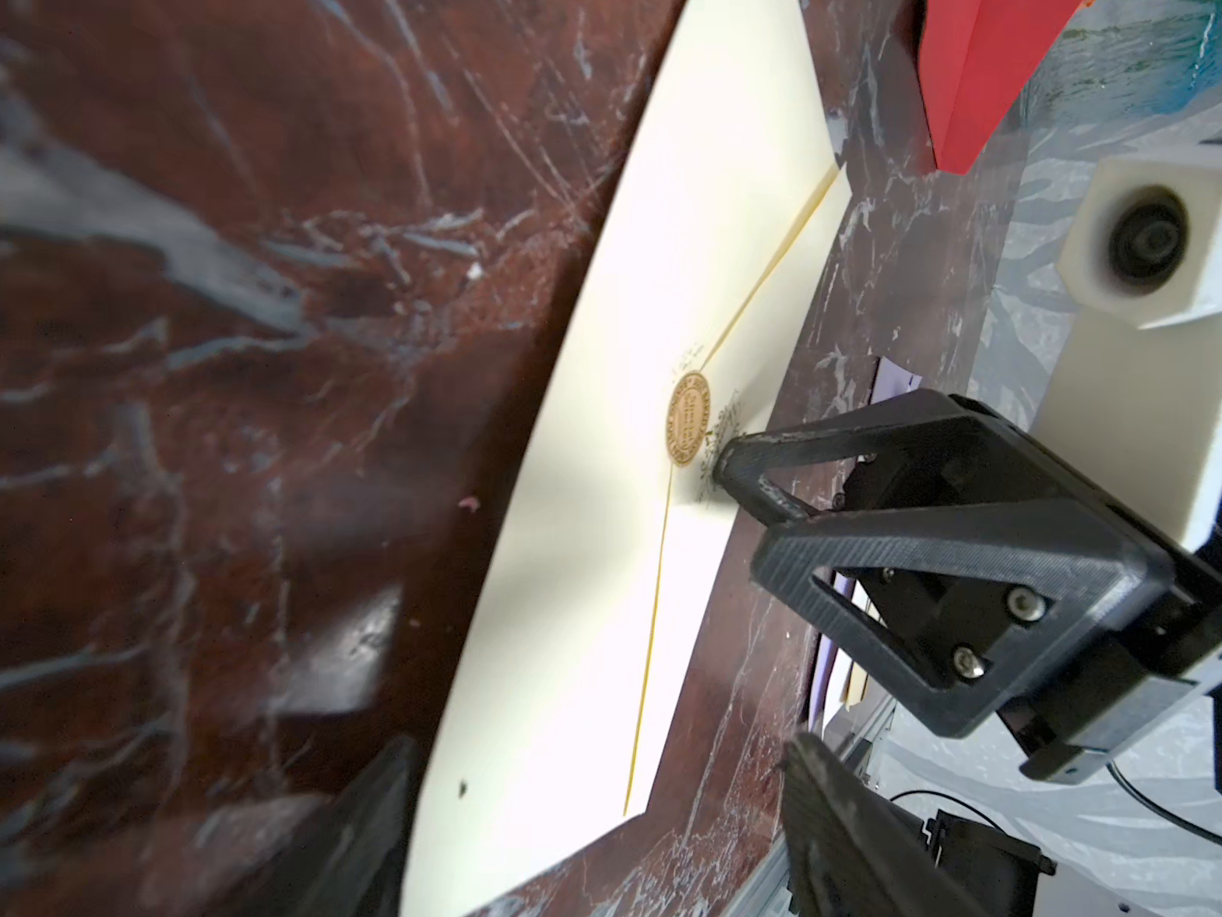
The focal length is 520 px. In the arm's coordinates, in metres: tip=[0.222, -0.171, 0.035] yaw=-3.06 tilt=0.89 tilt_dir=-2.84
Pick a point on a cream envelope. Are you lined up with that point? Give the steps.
Cream envelope: pixel (732, 196)
Going straight down, the gripper lands at: (502, 691)
Offset right in the picture: about 0.083 m
Offset up in the picture: about 0.099 m
Picture right, in the arm's axes = (cos(yaw), sin(yaw)) = (cos(-3.06), sin(-3.06)) = (-0.997, -0.082)
Picture up, in the arm's axes = (-sin(yaw), cos(yaw)) = (0.082, -0.997)
Move = offset right * picture right + offset up * picture up = 0.083 * (-0.997, -0.082) + 0.099 * (0.082, -0.997) = (-0.075, -0.106) m
Goal = tip + move = (0.222, -0.171) + (-0.075, -0.106) = (0.147, -0.277) m
Length of the move = sqrt((-0.075)^2 + (-0.106)^2) = 0.130 m
Lined up (within 0.02 m)? 0.130 >= 0.02, so no
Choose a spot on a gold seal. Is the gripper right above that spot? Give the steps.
Gold seal: pixel (691, 394)
Going straight down, the gripper lands at: (502, 691)
Offset right in the picture: about 0.069 m
Offset up in the picture: about 0.051 m
Picture right, in the arm's axes = (cos(yaw), sin(yaw)) = (cos(-3.06), sin(-3.06)) = (-0.997, -0.082)
Picture up, in the arm's axes = (-sin(yaw), cos(yaw)) = (0.082, -0.997)
Move = offset right * picture right + offset up * picture up = 0.069 * (-0.997, -0.082) + 0.051 * (0.082, -0.997) = (-0.065, -0.057) m
Goal = tip + move = (0.222, -0.171) + (-0.065, -0.057) = (0.157, -0.228) m
Length of the move = sqrt((-0.065)^2 + (-0.057)^2) = 0.086 m
Lined up (within 0.02 m)? 0.086 >= 0.02, so no
